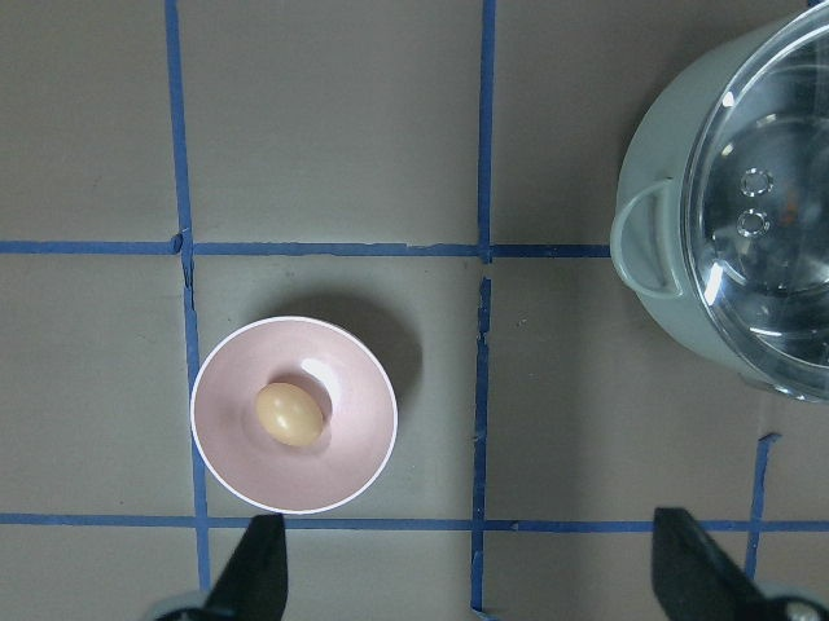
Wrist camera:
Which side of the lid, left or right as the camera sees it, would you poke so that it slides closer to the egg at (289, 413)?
Right

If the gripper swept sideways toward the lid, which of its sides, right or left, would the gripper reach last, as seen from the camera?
Right

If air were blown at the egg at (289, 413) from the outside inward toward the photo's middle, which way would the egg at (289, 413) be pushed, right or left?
Right

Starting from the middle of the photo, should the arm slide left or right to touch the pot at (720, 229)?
Right

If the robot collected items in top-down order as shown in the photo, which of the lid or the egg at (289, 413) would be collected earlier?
The lid

